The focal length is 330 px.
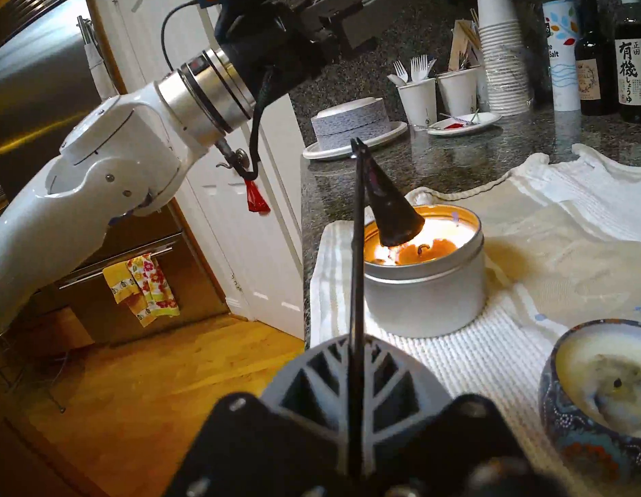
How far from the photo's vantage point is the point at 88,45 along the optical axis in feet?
4.475

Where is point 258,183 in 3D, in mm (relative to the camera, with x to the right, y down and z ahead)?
(-227, -234, 1200)

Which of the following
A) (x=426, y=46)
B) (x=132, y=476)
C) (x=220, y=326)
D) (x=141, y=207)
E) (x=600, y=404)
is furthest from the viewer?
(x=220, y=326)

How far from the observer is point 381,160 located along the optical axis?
0.619 m

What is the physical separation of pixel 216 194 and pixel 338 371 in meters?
1.443

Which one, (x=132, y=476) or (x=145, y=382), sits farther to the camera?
(x=145, y=382)

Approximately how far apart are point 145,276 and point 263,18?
1.846 metres

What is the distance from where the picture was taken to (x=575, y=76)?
519mm

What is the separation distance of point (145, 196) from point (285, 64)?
0.544ft

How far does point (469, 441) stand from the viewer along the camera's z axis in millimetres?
60

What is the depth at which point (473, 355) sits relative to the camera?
165mm

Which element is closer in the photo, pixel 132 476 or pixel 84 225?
pixel 84 225

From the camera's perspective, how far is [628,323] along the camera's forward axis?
110 millimetres

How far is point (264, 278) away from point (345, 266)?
51.64 inches

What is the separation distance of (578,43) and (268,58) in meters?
0.558

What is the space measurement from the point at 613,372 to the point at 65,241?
0.385 m

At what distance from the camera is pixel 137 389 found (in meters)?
1.679

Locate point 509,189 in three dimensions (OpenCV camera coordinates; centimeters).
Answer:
(19.8, -6.3, 32.5)

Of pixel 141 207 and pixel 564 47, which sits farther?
pixel 564 47

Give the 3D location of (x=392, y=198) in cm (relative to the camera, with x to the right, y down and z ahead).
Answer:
(3.6, -2.6, 16.7)

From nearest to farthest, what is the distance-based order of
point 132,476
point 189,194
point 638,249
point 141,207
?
point 638,249 → point 141,207 → point 132,476 → point 189,194

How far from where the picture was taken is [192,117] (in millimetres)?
283

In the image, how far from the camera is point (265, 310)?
173.7cm
